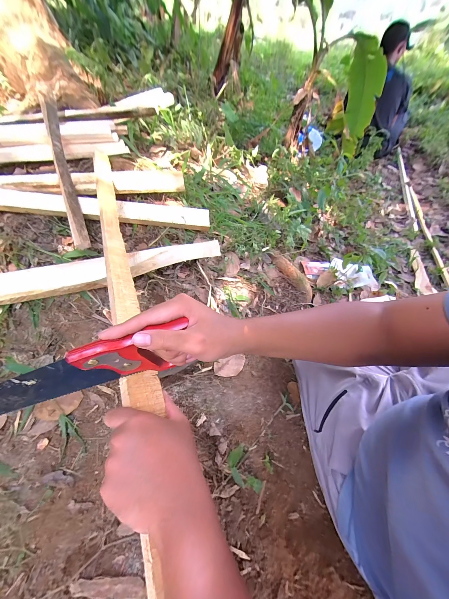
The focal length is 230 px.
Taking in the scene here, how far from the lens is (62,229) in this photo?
60.3 cm

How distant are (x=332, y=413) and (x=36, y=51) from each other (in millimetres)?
1736

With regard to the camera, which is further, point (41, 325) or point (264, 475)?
point (41, 325)

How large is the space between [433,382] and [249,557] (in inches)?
17.93

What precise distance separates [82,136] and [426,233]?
5.996 ft

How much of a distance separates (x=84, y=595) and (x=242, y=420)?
0.331 m

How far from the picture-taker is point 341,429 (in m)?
0.437

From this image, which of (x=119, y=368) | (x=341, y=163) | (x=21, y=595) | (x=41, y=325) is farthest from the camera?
(x=341, y=163)

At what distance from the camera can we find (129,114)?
2.394 ft

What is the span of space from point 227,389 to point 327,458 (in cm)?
22.7

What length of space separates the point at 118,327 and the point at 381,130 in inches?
87.34

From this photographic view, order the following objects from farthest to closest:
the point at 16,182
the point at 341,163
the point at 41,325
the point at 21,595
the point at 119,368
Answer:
the point at 341,163, the point at 16,182, the point at 41,325, the point at 21,595, the point at 119,368

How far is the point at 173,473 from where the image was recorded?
9.77 inches

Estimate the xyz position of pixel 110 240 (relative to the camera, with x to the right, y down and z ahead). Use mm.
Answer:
(-236, -122, 477)

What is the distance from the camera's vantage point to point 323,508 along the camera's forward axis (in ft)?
1.532

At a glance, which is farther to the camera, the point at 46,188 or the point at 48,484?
the point at 46,188

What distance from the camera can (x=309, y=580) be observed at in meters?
0.371

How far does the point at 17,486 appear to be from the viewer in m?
0.410

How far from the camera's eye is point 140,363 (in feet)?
0.953

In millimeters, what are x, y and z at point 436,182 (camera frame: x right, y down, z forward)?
(1567, -865, 1699)

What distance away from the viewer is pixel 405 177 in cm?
177.9

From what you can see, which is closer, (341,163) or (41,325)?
(41,325)

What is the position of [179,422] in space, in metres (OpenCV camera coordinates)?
(-0.060, 0.164, 0.306)
